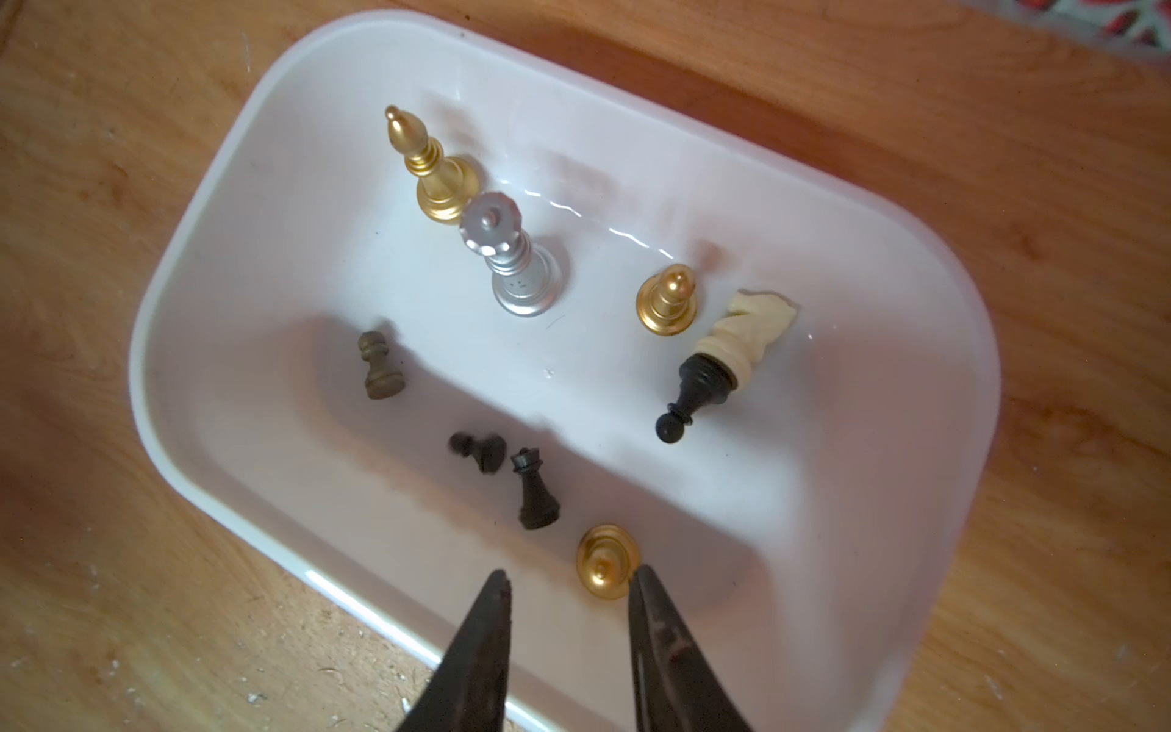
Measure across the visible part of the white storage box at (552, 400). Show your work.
Physical size: about 24.9 cm
Endpoints: (170, 244), (949, 563)
Size in the image = sqrt((949 - 170)^2 + (563 - 244)^2) = 842 px
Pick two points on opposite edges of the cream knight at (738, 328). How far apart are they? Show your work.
Physical size: about 2.0 cm
Endpoints: (723, 317), (766, 348)
Size in the image = sqrt((766 - 723)^2 + (348 - 317)^2) = 53 px
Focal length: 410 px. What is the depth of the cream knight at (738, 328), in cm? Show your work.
Depth = focal length * physical size / size in the image = 410 * 2.0 / 53 = 15.5 cm
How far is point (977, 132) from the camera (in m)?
0.180
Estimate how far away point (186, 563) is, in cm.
19.5
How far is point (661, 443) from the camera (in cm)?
17.5
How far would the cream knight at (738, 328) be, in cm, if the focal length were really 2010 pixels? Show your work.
Depth = focal length * physical size / size in the image = 2010 * 2.0 / 53 = 75.8 cm
